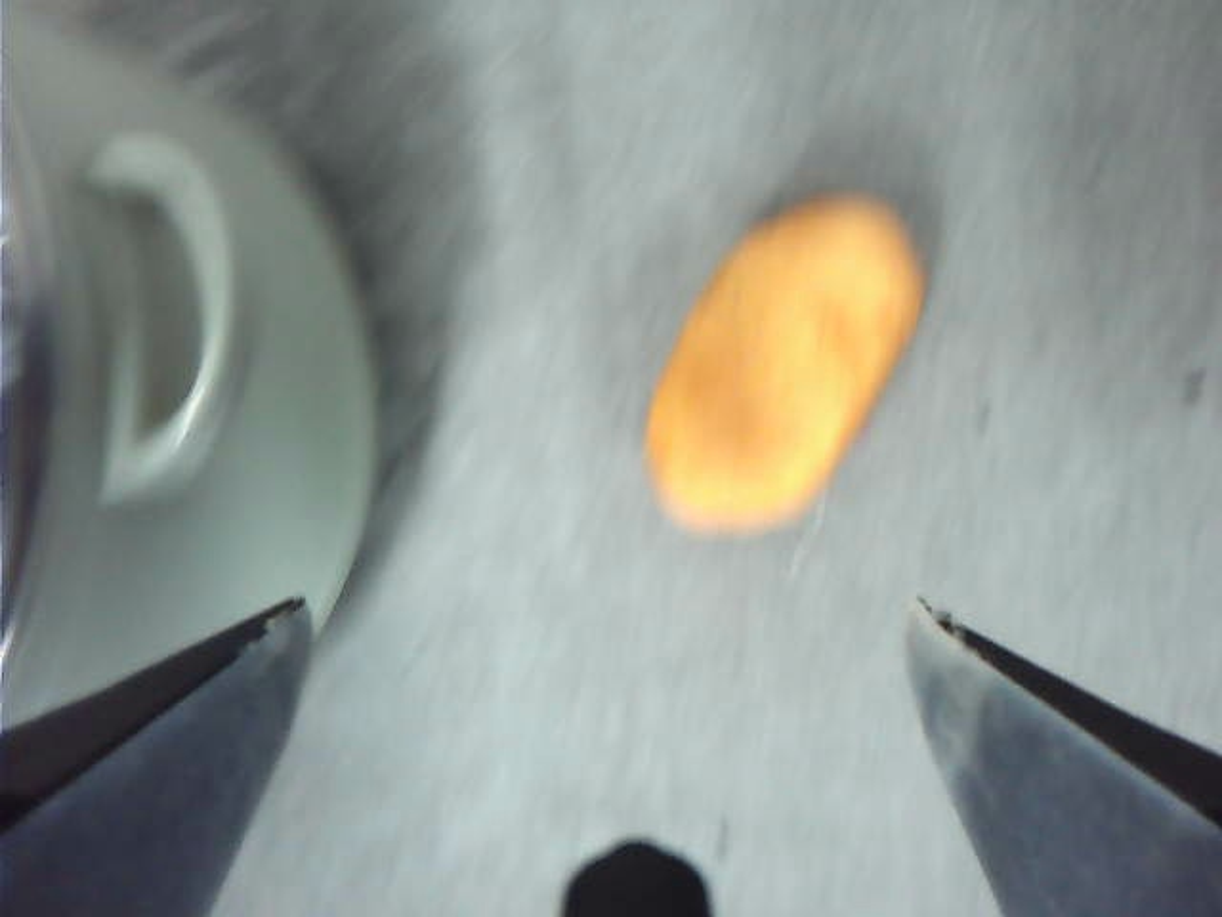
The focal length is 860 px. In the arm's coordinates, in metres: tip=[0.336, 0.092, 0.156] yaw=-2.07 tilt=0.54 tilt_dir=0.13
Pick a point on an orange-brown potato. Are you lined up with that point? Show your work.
Orange-brown potato: pixel (795, 335)
Where the gripper would land: (775, 567)
Gap right in the picture ~ 0.014 m
Gap up in the picture ~ 0.061 m
Picture right, in the arm's axes = (cos(yaw), sin(yaw)) = (cos(-2.07), sin(-2.07)) = (-0.479, -0.878)
Picture up, in the arm's axes = (-sin(yaw), cos(yaw)) = (0.878, -0.479)
Move = gap right * picture right + gap up * picture up = 0.014 * (-0.479, -0.878) + 0.061 * (0.878, -0.479) = (0.047, -0.042) m
New position = tip + move = (0.336, 0.092) + (0.047, -0.042) = (0.383, 0.050) m
Distance to move = sqrt(0.047**2 + (-0.042)**2) = 0.063 m
Lined up (within 0.02 m)? 0.063 >= 0.02, so no
